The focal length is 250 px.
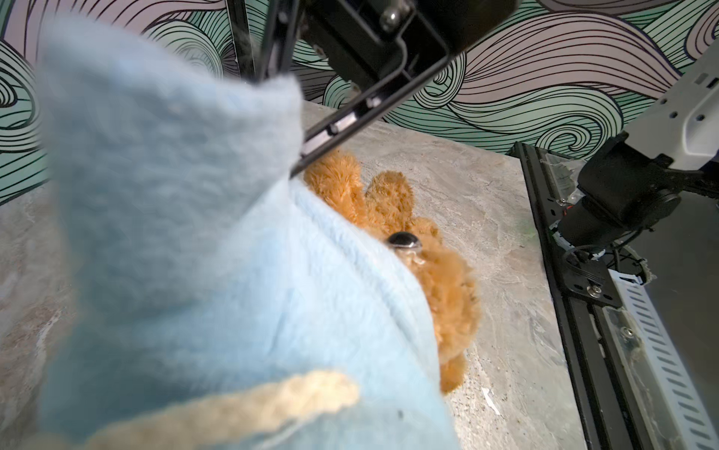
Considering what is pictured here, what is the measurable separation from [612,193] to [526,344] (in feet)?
0.660

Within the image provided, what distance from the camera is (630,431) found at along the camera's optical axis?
9.46 inches

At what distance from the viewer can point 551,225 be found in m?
0.403

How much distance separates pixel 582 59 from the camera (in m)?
0.496

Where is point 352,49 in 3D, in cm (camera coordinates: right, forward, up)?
(0.0, 9.6, 6.4)

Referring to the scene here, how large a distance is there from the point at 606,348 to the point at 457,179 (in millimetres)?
307

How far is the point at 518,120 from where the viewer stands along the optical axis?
1.943ft

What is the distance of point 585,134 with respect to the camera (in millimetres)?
566

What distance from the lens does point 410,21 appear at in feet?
0.277

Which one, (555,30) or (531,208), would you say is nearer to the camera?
(531,208)

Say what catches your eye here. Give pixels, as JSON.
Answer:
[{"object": "shirt", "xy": [194, 253]}]

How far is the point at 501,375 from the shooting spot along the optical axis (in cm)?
25.9

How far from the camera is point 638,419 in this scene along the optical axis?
0.800ft

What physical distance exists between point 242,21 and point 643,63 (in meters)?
0.870

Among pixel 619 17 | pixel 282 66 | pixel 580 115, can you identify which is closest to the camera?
pixel 282 66

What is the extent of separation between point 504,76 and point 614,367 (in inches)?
21.03

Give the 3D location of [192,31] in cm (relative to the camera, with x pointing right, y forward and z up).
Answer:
(-35.7, 55.7, 41.4)

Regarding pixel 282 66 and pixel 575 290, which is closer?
pixel 282 66
